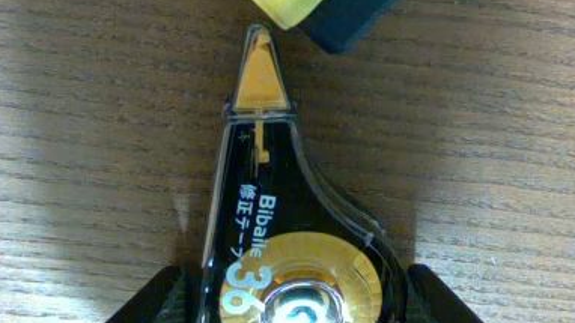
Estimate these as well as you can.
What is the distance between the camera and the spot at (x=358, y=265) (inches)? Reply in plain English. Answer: The z-distance from the camera to the spot at (x=358, y=265) is 3.2 in.
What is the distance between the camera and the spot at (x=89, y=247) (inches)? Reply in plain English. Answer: The z-distance from the camera to the spot at (x=89, y=247) is 3.7 in.
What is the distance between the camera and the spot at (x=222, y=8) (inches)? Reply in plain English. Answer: The z-distance from the camera to the spot at (x=222, y=8) is 3.1 in.
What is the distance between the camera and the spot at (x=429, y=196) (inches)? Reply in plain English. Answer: The z-distance from the camera to the spot at (x=429, y=196) is 3.8 in.
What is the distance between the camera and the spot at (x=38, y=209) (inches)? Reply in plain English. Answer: The z-distance from the camera to the spot at (x=38, y=209) is 3.6 in.
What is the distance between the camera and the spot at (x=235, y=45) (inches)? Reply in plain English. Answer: The z-distance from the camera to the spot at (x=235, y=45) is 3.2 in.
